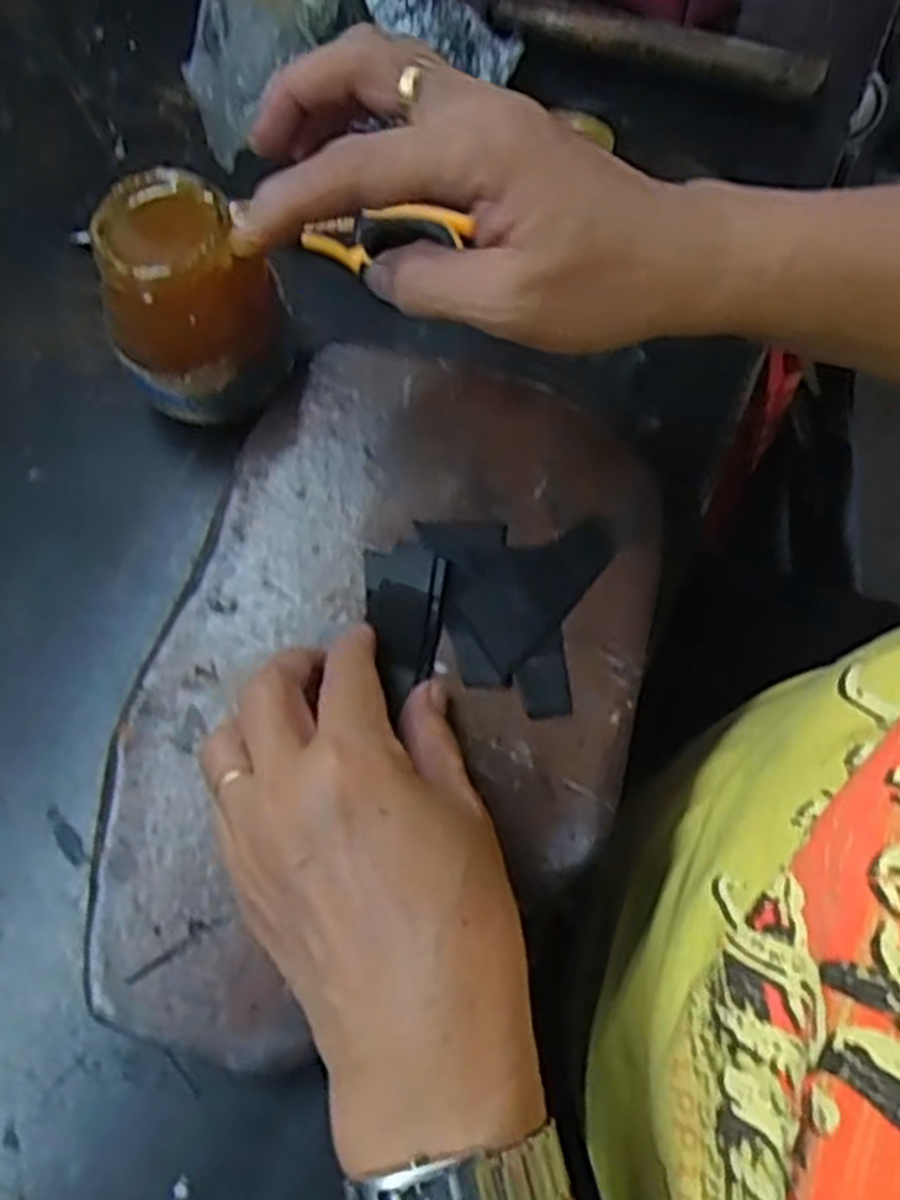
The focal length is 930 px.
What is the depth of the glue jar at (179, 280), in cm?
36.5
